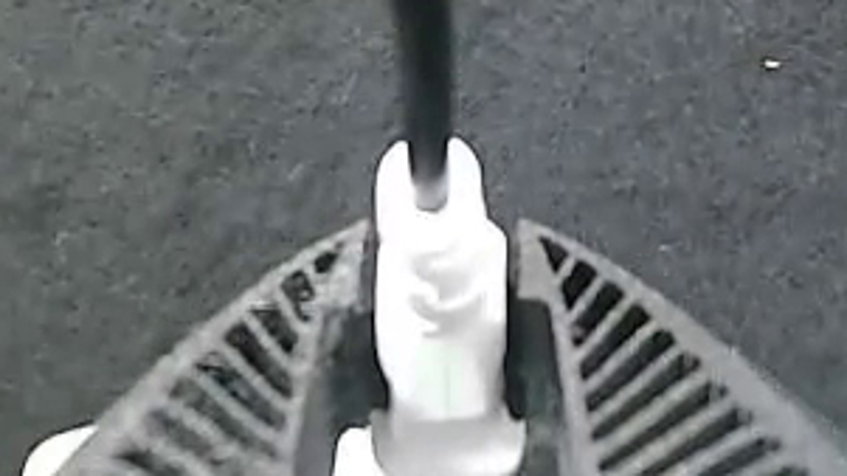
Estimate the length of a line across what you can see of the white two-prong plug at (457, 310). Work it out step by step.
True span ≈ 1.3 cm
Edges: (375, 315), (507, 308)
Span in the image = sqrt((507 - 375)^2 + (315 - 308)^2) = 132 px
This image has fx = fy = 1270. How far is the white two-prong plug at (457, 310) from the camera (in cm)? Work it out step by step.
Distance = focal length * true span / span in the image = 1270 * 1.3 / 132 = 12.5 cm
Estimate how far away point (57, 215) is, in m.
0.168
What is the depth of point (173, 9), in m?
0.186
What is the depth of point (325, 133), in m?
0.177
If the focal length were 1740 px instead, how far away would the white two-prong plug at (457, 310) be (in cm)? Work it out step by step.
Distance = focal length * true span / span in the image = 1740 * 1.3 / 132 = 17.1 cm
